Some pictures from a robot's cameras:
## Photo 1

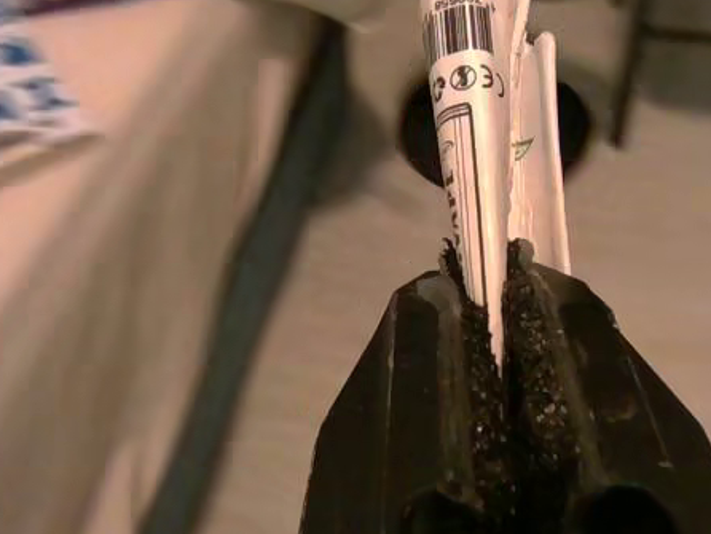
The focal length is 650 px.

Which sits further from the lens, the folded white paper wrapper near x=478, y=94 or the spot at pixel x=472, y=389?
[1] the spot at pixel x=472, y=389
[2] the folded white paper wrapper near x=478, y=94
[2]
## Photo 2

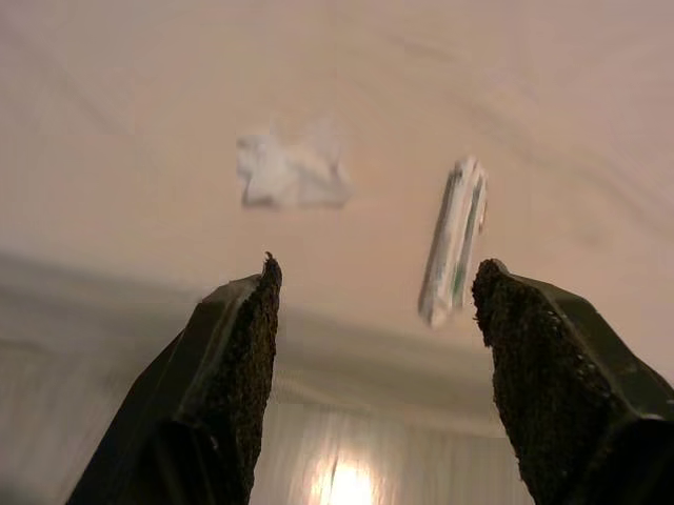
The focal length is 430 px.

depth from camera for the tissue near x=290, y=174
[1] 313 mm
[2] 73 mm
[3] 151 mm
[1]
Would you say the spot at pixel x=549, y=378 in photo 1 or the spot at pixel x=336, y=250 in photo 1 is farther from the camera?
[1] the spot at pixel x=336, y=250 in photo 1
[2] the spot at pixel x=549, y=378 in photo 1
[1]
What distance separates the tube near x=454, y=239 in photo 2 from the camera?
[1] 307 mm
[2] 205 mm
[1]
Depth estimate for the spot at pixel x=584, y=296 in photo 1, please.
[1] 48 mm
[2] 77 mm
[2]
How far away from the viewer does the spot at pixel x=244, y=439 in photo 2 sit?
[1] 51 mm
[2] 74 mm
[2]
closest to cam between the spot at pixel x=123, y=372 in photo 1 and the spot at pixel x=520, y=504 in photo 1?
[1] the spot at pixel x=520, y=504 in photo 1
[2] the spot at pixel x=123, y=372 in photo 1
[1]
